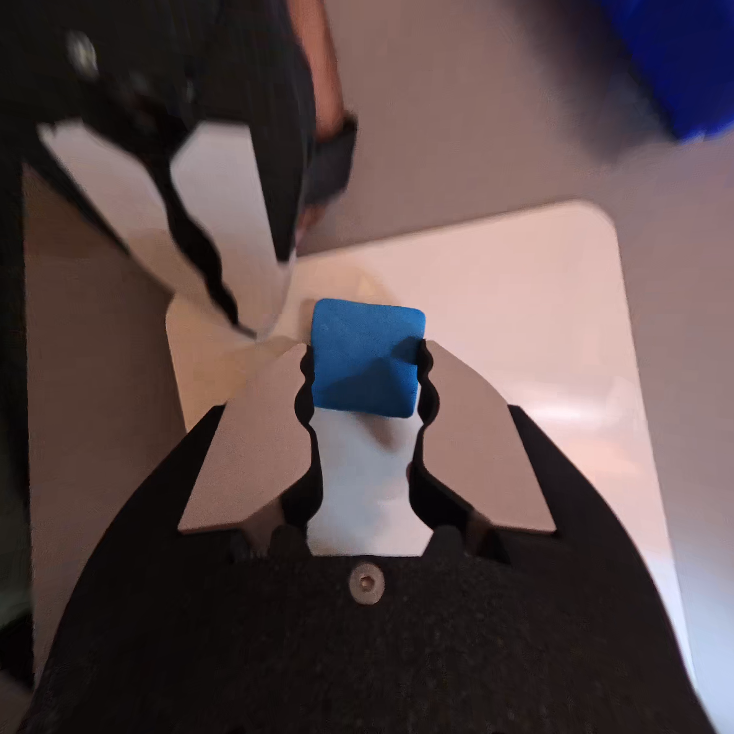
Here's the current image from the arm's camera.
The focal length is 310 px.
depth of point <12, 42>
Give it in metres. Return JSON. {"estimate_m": 0.070}
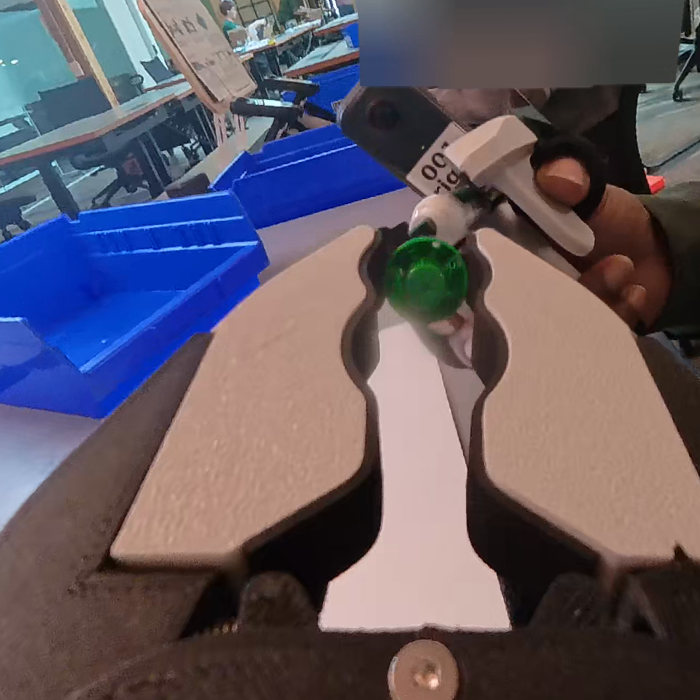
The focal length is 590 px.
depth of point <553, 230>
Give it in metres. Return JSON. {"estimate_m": 0.189}
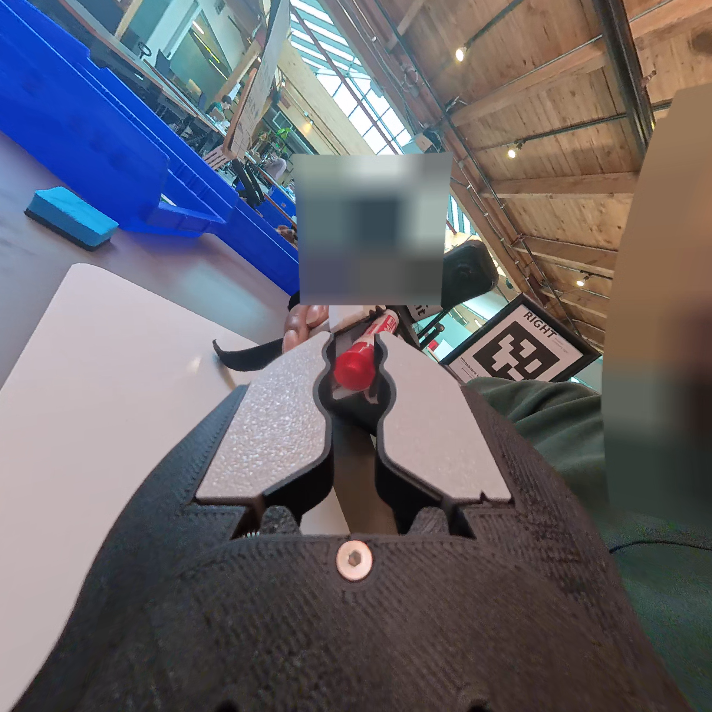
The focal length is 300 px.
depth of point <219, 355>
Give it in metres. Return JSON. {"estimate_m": 0.289}
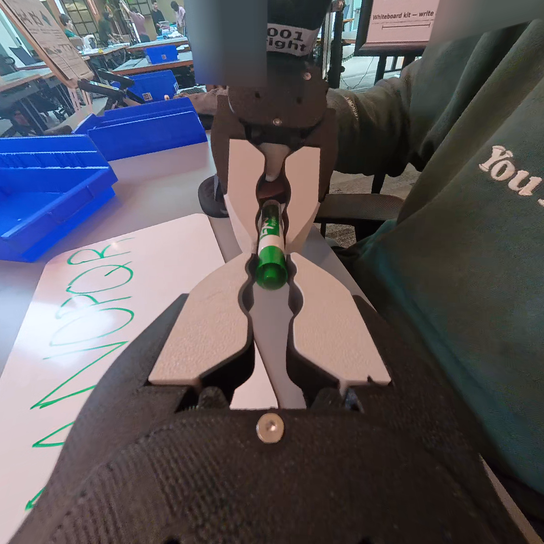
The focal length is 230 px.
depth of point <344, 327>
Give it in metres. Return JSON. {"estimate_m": 0.080}
